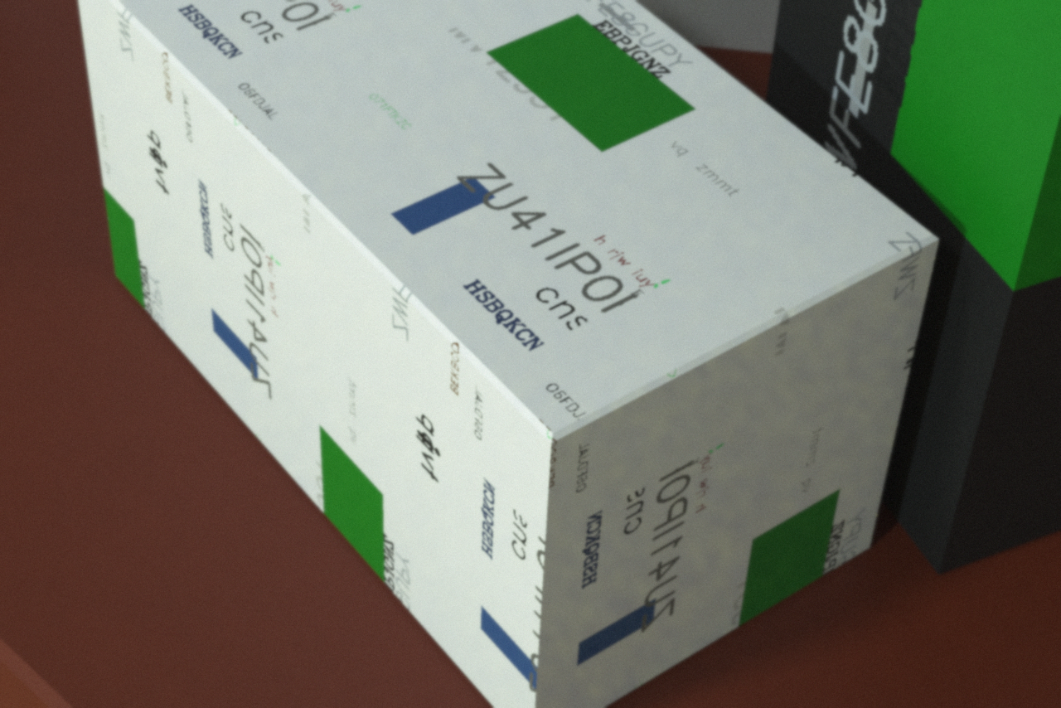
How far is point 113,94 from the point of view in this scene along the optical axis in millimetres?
384

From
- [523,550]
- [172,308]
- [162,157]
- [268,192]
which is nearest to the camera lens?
[523,550]

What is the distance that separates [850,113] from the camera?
36.2 cm

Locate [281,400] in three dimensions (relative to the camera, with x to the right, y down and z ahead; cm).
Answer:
(-4.4, 0.8, 37.8)

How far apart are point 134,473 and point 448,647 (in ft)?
0.230

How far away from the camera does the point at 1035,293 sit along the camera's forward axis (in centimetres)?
33.4

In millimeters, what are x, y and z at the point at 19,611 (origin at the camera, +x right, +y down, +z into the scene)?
(-87, 44, 367)

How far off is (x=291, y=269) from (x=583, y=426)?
7.1 cm

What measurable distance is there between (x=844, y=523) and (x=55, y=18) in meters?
0.224

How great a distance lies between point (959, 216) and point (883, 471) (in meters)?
0.051

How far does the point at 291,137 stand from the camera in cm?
34.2

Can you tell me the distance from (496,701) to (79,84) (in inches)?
7.39

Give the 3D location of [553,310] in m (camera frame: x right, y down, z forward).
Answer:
(0.003, -0.006, 0.316)

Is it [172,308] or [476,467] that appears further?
[172,308]

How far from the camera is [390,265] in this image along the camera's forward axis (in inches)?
12.65

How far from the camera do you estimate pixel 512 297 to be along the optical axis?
317 mm

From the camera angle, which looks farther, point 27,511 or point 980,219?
point 27,511

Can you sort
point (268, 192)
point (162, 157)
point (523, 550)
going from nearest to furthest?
point (523, 550), point (268, 192), point (162, 157)

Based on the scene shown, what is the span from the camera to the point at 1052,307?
0.338m

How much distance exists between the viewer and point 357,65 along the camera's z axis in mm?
355

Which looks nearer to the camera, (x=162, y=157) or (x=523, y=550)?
(x=523, y=550)

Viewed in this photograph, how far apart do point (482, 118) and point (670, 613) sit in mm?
86

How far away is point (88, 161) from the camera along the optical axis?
1.481 ft
